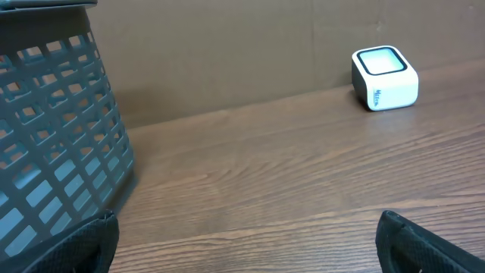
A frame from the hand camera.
Input: hmm, the grey basket at (66,152)... left of my hand or right?
Output: Left
Input: Find the depth of the grey basket at (66,152).
Output: 26.4cm
